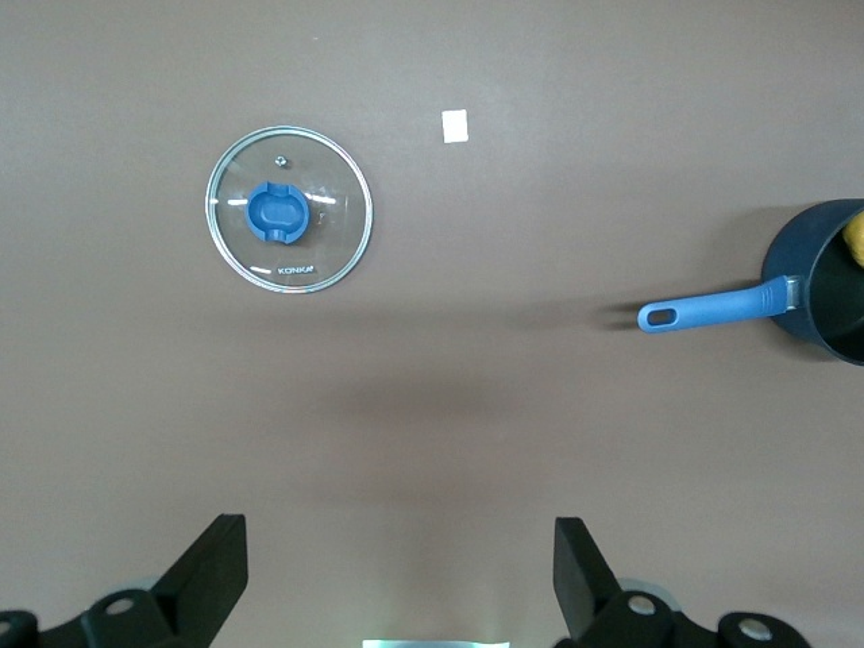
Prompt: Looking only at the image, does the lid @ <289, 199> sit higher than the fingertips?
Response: Yes.

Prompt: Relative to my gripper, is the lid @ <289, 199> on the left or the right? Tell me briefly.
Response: Confirmed: left.

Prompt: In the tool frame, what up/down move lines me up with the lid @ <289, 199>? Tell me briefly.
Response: Move 158 mm up.

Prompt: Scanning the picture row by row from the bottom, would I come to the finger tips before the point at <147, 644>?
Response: No.

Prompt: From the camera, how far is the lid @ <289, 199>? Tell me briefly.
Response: About 507 mm.

